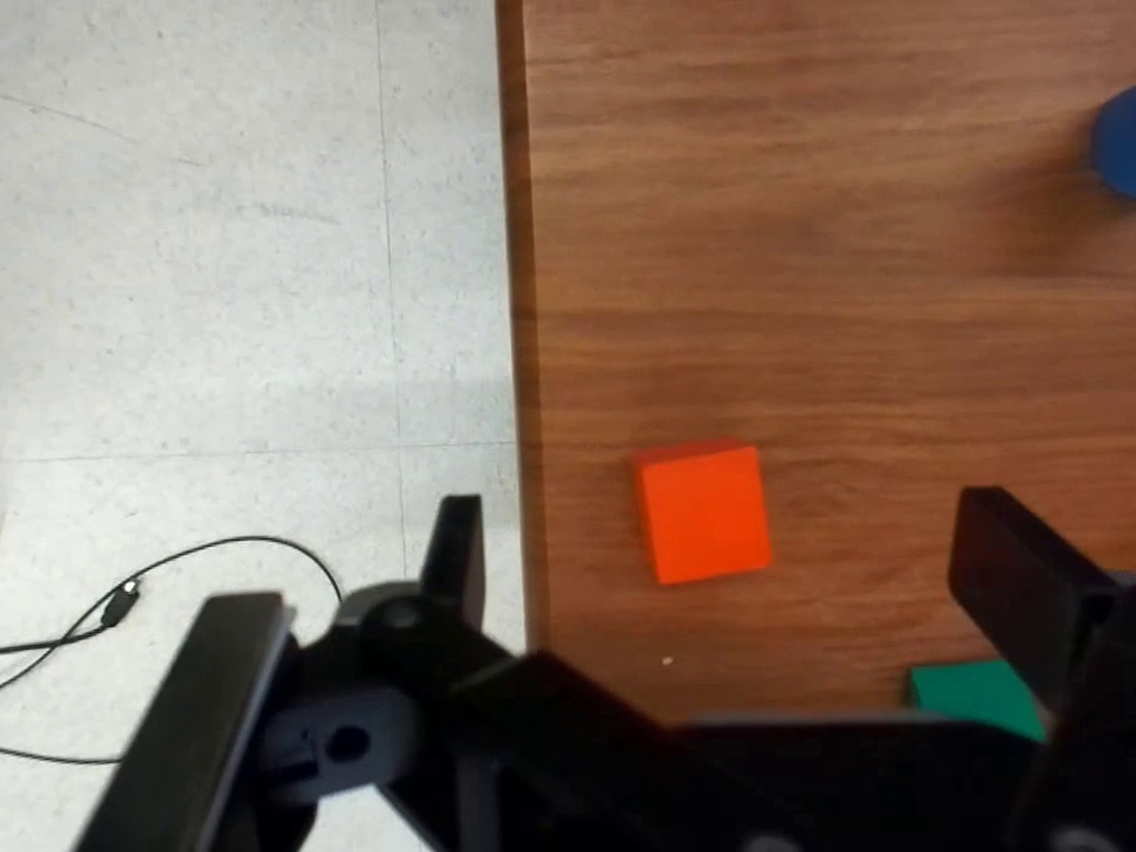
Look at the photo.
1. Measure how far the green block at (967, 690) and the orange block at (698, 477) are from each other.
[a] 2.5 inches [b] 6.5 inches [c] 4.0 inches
[c]
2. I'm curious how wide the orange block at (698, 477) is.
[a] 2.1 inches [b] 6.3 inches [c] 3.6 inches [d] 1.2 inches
[d]
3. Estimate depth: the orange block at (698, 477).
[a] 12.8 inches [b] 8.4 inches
[b]
